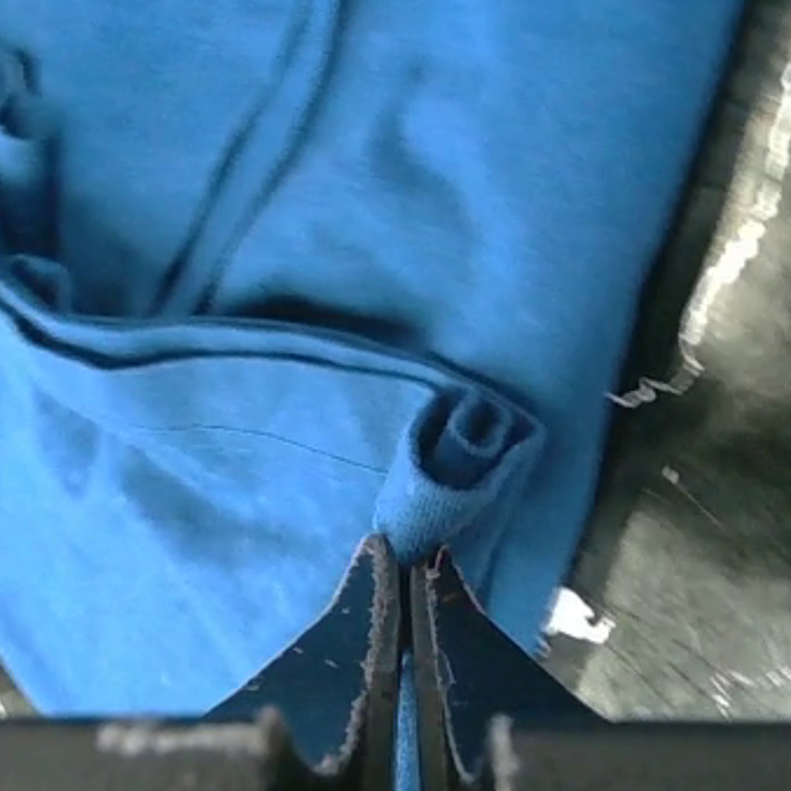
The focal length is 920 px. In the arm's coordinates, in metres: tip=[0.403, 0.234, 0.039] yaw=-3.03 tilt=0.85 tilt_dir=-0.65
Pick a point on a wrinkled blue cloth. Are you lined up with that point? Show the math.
Wrinkled blue cloth: pixel (317, 146)
Going straight down, the gripper lands at: (509, 500)
Error right in the image ~ -0.029 m
Error up in the image ~ 0.064 m
Image right, in the arm's axes = (cos(yaw), sin(yaw)) = (cos(-3.03), sin(-3.03)) = (-0.994, -0.111)
Image up, in the arm's axes = (-sin(yaw), cos(yaw)) = (0.111, -0.994)
Move = error right * image right + error up * image up = -0.029 * (-0.994, -0.111) + 0.064 * (0.111, -0.994) = (0.036, -0.060) m
New position = tip + move = (0.403, 0.234) + (0.036, -0.060) = (0.439, 0.174) m
Length of the move = sqrt(0.036**2 + (-0.060)**2) = 0.070 m
Lined up (within 0.02 m)? 0.070 >= 0.02, so no
